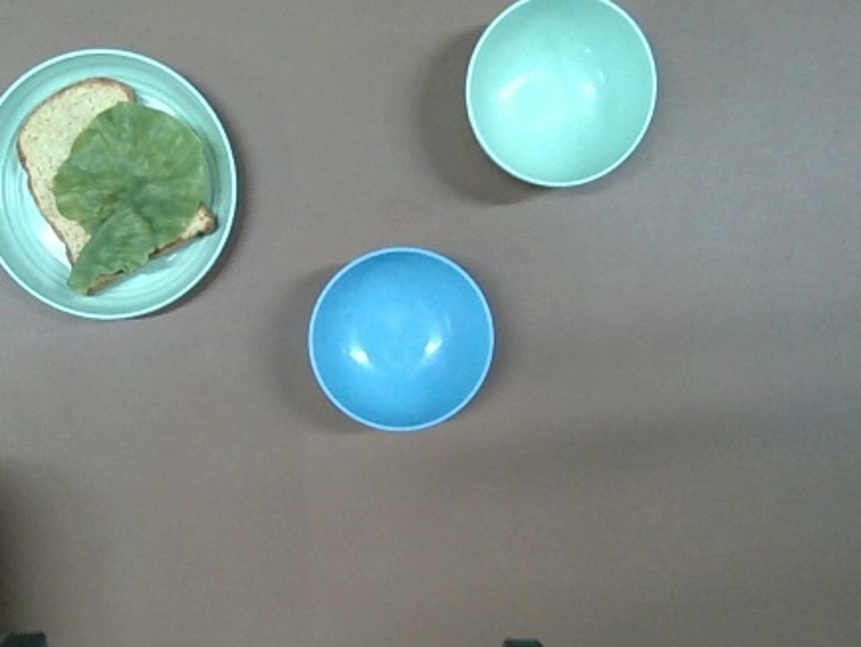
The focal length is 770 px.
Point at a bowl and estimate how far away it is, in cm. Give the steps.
Position in the image: (562, 70)
Endpoints: (467, 87), (655, 87)
Apparent span = 655 - 467 = 188 px
Physical span ~ 13.2 cm
Distance = focal length * physical span / apparent span = 770 * 13.2 / 188 = 54.1 cm
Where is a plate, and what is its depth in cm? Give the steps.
Position in the image: (24, 243)
Endpoints: (104, 50), (104, 318)
Apparent span = 318 - 50 = 268 px
Physical span ~ 20.0 cm
Distance = focal length * physical span / apparent span = 770 * 20.0 / 268 = 57.5 cm
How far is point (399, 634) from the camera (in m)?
0.651
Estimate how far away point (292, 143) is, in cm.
59.9
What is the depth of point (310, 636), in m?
0.652
